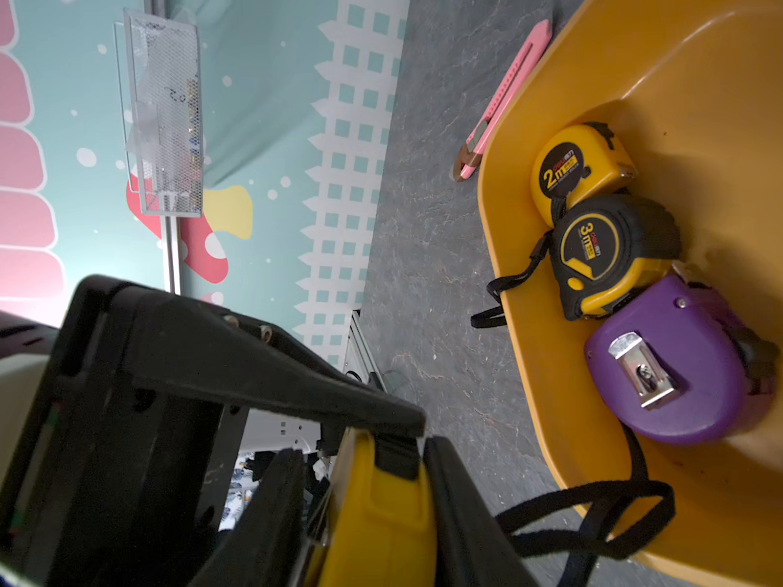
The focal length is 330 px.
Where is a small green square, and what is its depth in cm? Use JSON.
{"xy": [370, 96], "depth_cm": 67.0}
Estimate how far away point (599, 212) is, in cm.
19.4
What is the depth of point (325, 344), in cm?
87.3
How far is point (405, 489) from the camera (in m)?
0.069
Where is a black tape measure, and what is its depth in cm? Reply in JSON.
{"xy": [615, 249], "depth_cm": 18.6}
